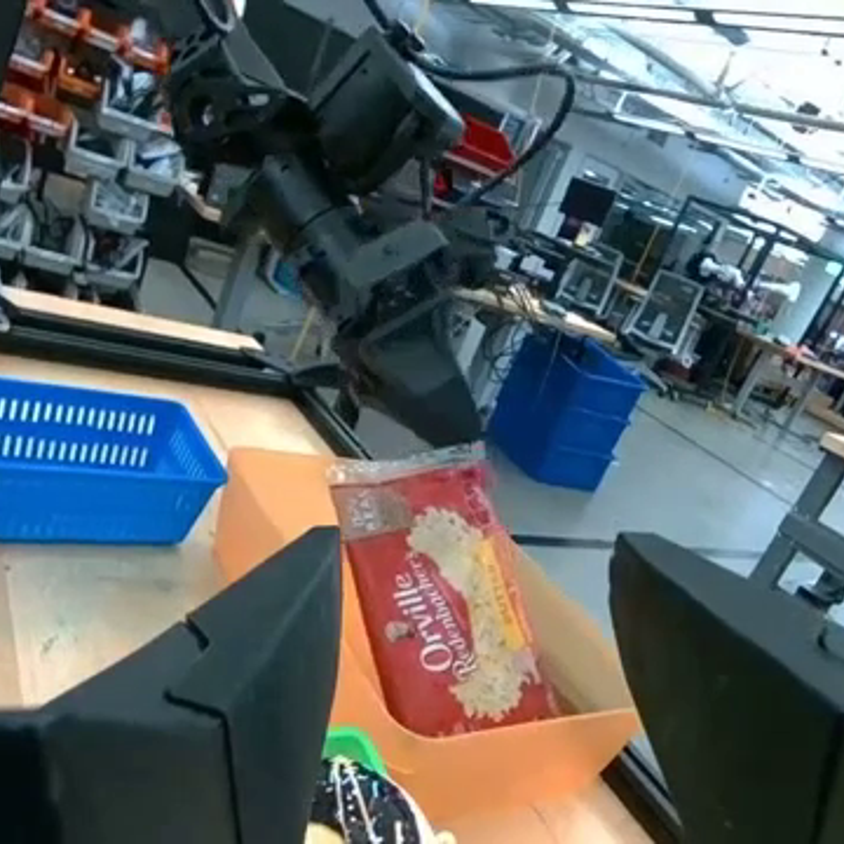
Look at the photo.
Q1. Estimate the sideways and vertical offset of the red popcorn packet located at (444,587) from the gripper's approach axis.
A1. 1.1 cm right, 15.0 cm down

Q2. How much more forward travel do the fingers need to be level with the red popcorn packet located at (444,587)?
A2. 22.6 cm

